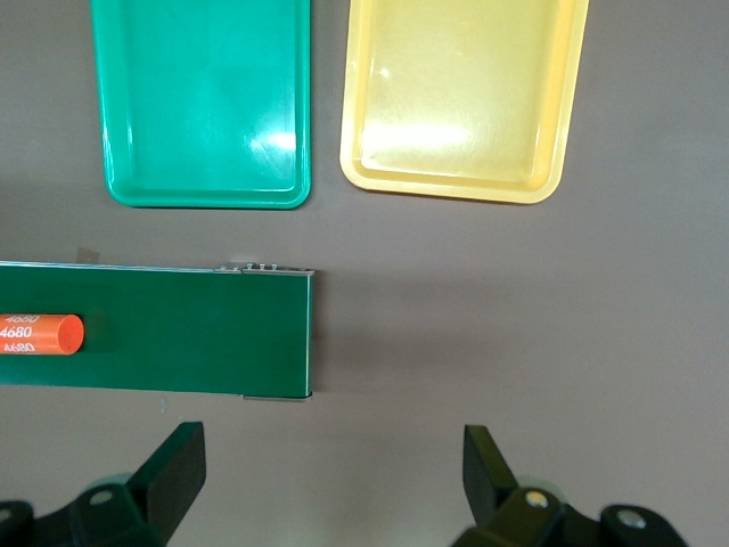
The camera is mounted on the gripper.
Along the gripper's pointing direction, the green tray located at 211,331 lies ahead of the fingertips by 35.2 cm.
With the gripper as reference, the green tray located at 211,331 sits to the left.
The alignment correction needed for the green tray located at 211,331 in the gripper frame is 16.9 cm to the left and 4.7 cm down.
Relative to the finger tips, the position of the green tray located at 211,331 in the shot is higher.
